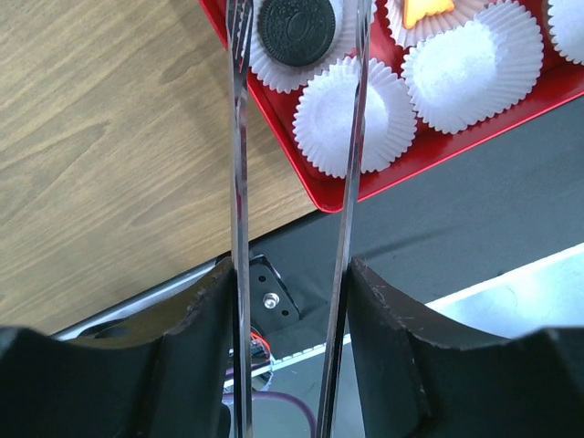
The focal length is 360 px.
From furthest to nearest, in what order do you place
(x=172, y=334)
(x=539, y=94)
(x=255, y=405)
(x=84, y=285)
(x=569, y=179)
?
(x=255, y=405), (x=84, y=285), (x=569, y=179), (x=539, y=94), (x=172, y=334)

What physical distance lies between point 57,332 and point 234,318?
11.46 inches

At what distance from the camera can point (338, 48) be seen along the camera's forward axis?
21.7cm

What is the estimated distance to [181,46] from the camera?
0.760 ft

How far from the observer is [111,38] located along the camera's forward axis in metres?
0.230

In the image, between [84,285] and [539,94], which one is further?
[84,285]

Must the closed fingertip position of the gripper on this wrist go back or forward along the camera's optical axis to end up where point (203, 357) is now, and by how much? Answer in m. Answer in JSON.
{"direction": "back", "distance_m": 0.055}

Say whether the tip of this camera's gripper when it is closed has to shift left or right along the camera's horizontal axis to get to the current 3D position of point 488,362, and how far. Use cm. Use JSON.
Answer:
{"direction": "right", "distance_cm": 2.6}

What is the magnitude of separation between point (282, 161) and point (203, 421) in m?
0.196

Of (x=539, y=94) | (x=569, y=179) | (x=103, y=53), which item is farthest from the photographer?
(x=569, y=179)

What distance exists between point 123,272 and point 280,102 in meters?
0.197

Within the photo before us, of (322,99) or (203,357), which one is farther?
(322,99)

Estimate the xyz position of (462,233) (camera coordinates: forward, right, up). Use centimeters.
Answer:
(28.5, 13.4, -0.9)

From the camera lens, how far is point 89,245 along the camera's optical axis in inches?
11.61

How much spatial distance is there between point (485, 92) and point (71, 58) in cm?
27.2

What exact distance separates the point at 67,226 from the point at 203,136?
0.139 metres

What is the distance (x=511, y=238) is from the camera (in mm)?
286

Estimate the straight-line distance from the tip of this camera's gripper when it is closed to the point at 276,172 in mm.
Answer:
131

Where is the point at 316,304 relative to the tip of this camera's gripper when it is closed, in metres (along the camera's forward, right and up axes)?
(0.165, 0.020, -0.055)

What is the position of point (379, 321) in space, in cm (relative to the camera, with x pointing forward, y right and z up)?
(8.9, 2.1, -2.5)

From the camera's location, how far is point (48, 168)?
10.51 inches

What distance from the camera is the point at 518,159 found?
0.855ft

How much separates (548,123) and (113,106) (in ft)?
1.007

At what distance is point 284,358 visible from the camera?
0.341 metres

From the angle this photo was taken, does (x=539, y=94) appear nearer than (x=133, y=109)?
Yes

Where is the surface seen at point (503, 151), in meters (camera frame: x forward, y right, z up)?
(0.259, 0.152, 0.051)

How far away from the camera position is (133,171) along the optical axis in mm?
267
